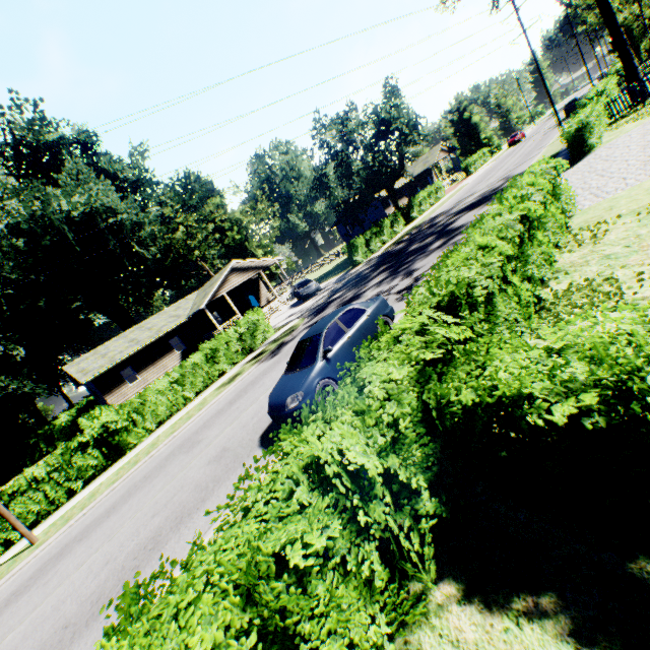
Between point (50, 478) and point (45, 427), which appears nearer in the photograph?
point (50, 478)

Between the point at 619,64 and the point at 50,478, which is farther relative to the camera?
the point at 619,64

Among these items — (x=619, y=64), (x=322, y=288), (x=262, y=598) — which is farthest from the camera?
(x=619, y=64)

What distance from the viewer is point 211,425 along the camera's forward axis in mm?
12617

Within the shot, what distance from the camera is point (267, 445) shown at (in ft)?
27.7

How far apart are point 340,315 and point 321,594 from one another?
7.14 m

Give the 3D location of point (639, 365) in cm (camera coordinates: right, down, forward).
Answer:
(233, 30, 241)

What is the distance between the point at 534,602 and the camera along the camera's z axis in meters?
2.86

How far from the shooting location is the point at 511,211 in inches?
264

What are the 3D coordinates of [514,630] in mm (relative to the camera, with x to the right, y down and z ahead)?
(1619, 2608, 2777)

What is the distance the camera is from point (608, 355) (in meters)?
2.68

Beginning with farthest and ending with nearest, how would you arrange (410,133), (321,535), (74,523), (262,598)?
(410,133)
(74,523)
(321,535)
(262,598)

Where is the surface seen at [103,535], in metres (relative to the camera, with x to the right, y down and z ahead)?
(-6.31, 5.99, 9.23)

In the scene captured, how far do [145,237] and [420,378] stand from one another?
4769 centimetres

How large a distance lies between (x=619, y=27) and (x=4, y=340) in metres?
55.9

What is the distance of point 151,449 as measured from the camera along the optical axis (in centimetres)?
1401

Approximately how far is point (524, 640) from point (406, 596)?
1.14m

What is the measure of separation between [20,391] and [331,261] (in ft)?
138

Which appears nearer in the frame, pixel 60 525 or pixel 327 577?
pixel 327 577

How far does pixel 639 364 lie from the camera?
2.41m

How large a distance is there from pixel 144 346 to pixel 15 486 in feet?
60.7

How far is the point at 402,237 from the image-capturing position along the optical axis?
1160 inches

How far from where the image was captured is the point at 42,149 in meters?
46.4
